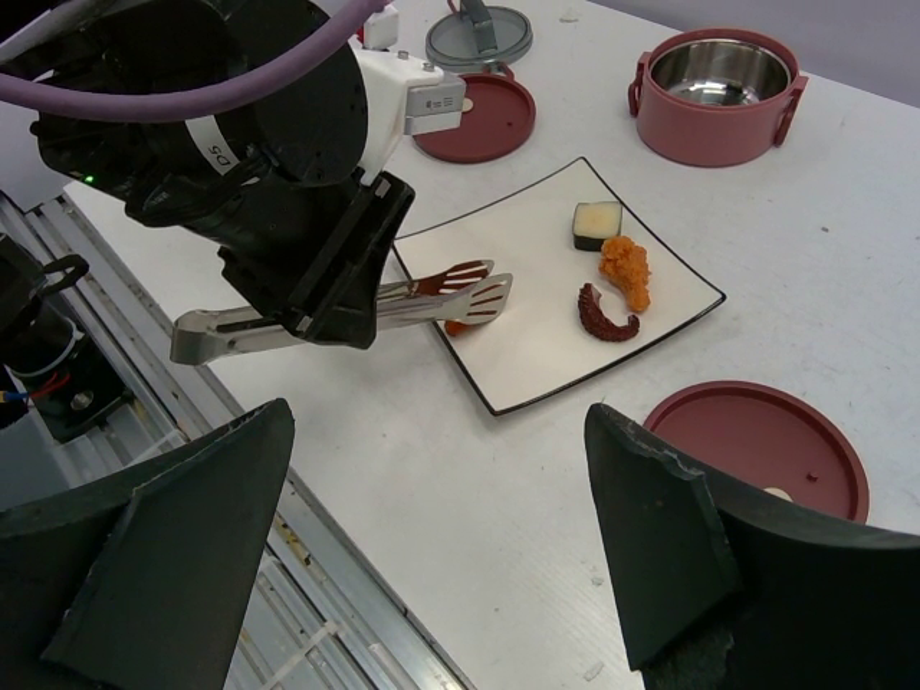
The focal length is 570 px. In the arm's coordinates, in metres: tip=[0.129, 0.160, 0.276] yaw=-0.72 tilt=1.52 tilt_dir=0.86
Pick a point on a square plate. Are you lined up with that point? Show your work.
Square plate: at (535, 352)
Spot straight below the gripper: (504, 620)
Error right in the image ≈ 0.034 m
Error up in the image ≈ 0.198 m
Image right, in the arm's axes = (cos(yaw), sin(yaw)) = (cos(-0.72), sin(-0.72)) = (0.752, -0.659)
Image up, in the arm's axes = (-sin(yaw), cos(yaw)) = (0.659, 0.752)
Move = error right · image right + error up · image up = 0.034 · (0.752, -0.659) + 0.198 · (0.659, 0.752) = (0.156, 0.126) m
Goal = tip + move = (0.129, 0.160) + (0.156, 0.126) = (0.285, 0.286) m
Distance to move = √(0.156² + 0.126²) = 0.201 m
Lined up (within 0.02 m)? 0.201 ≥ 0.02, so no
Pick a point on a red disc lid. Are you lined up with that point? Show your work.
Red disc lid: at (755, 431)
Spot straight below the gripper: (504, 620)
Error right in the image ≈ 0.186 m
Error up in the image ≈ 0.120 m
Image right, in the arm's axes = (cos(yaw), sin(yaw)) = (cos(-0.72), sin(-0.72)) = (0.752, -0.659)
Image up, in the arm's axes = (-sin(yaw), cos(yaw)) = (0.659, 0.752)
Move = error right · image right + error up · image up = 0.186 · (0.752, -0.659) + 0.120 · (0.659, 0.752) = (0.219, -0.032) m
Goal = tip + move = (0.129, 0.160) + (0.219, -0.032) = (0.348, 0.128) m
Distance to move = √(0.219² + (-0.032)²) = 0.221 m
Lined up (within 0.02 m)? 0.221 ≥ 0.02, so no
